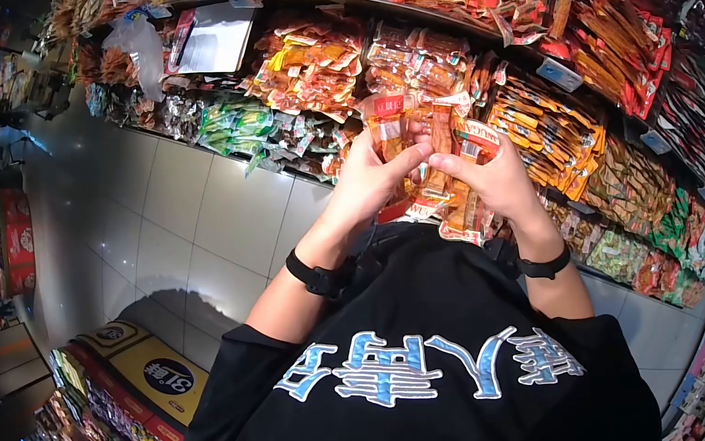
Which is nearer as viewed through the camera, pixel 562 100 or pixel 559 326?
pixel 559 326

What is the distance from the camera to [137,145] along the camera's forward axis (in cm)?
164.5

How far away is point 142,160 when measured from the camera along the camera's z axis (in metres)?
1.649

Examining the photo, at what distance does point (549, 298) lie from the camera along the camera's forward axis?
295mm

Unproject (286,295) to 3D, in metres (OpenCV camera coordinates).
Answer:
(-0.077, 0.086, 0.317)

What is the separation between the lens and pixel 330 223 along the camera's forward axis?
288 mm

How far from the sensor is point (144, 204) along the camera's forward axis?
5.574 ft

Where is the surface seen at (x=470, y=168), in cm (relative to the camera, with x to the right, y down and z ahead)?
(11.5, -5.1, 26.1)

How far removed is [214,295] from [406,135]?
1762 millimetres

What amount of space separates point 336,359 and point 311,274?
0.344 feet

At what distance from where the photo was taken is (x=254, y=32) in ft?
1.878

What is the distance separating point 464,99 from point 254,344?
360mm

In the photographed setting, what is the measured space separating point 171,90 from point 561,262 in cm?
131.7

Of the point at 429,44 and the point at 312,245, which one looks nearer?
the point at 312,245

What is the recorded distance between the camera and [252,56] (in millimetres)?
612

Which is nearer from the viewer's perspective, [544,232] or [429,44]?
[544,232]

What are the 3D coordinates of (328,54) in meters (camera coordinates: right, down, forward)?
(-0.057, -0.356, 0.540)

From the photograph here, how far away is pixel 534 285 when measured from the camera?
30.9 cm

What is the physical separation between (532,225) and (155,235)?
7.010ft

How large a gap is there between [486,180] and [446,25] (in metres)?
0.394

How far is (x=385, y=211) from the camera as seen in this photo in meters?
0.341
